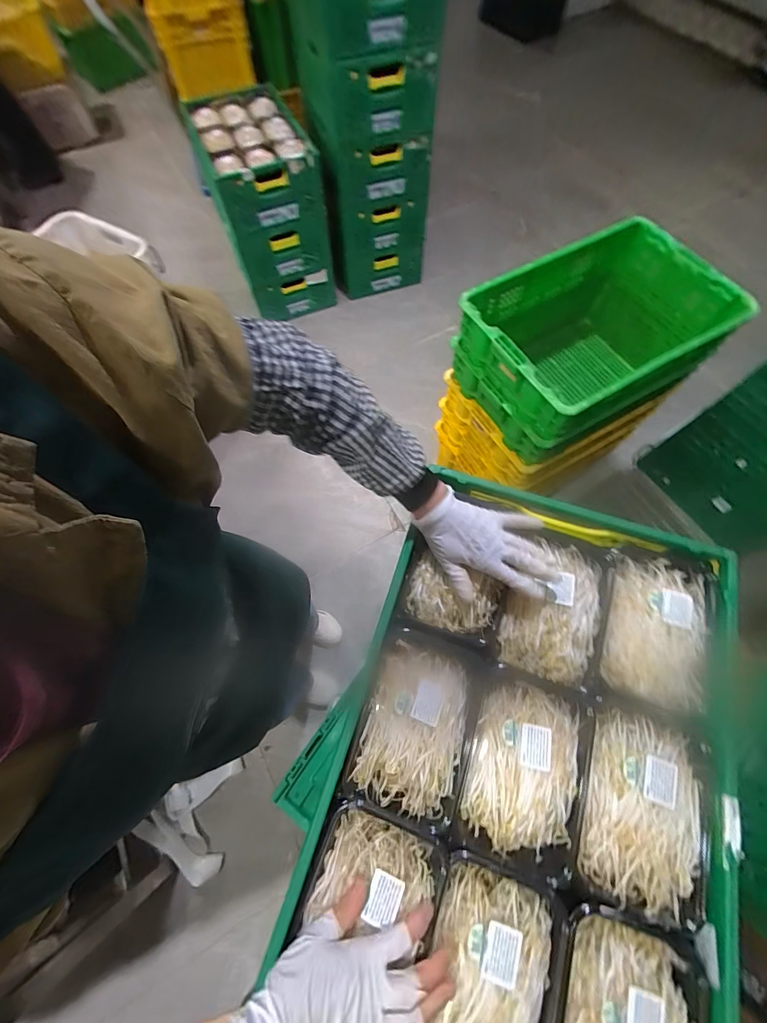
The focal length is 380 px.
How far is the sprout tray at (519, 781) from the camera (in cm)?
41.2
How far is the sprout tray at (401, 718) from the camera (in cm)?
42.6
